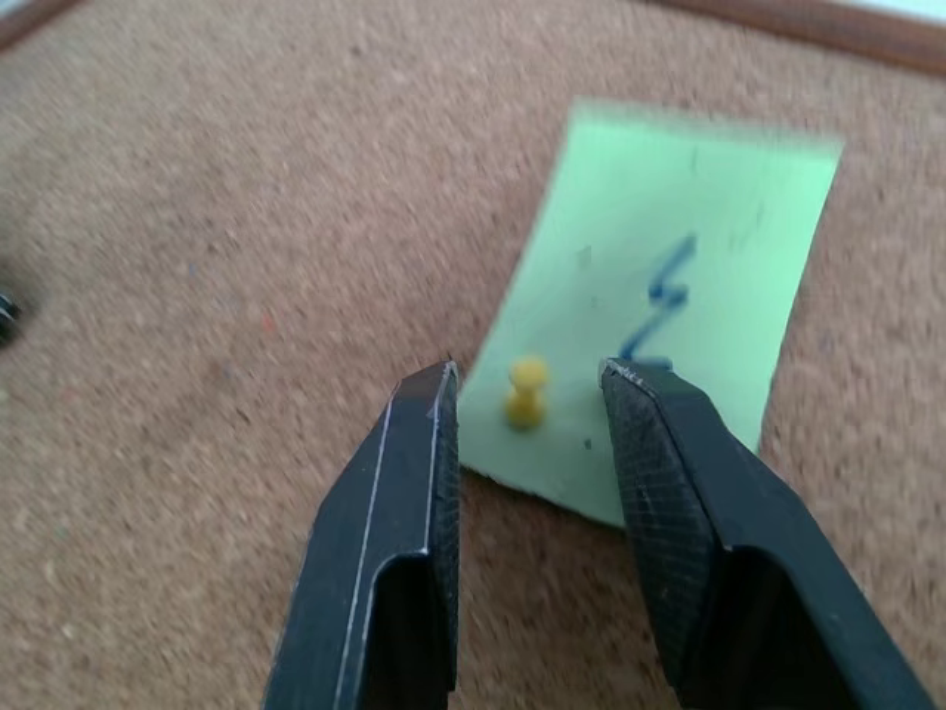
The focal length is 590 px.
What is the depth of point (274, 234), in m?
0.140
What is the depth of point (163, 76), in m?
0.180
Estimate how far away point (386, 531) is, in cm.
6.1
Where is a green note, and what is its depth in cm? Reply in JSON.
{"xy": [665, 207], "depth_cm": 12.7}
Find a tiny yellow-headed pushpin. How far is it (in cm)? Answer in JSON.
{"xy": [529, 370], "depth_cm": 11.0}
